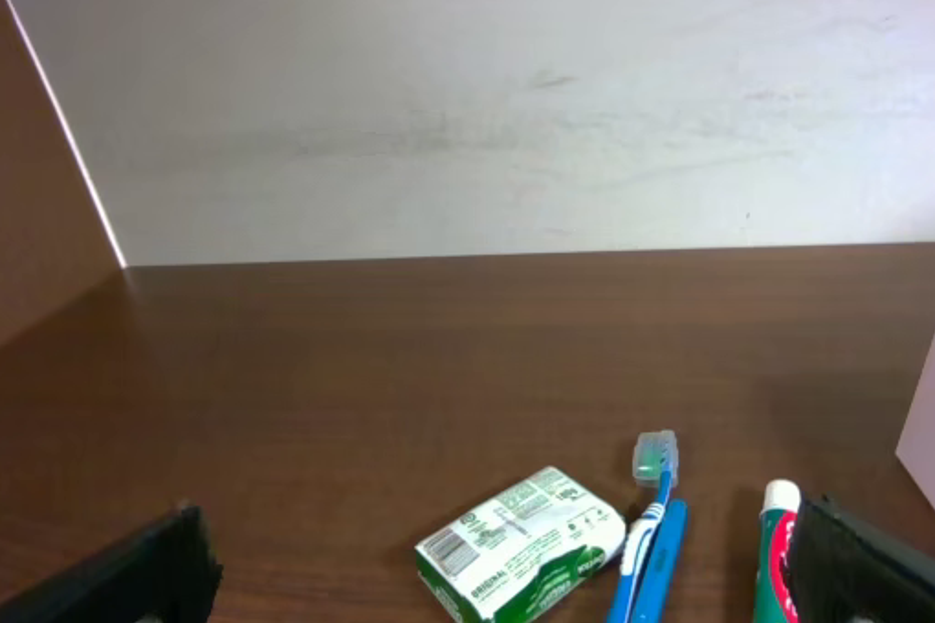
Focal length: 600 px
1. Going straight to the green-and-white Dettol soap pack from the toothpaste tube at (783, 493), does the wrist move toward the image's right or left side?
left
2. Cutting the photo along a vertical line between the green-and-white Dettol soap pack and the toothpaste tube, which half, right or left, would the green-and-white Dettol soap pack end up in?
left
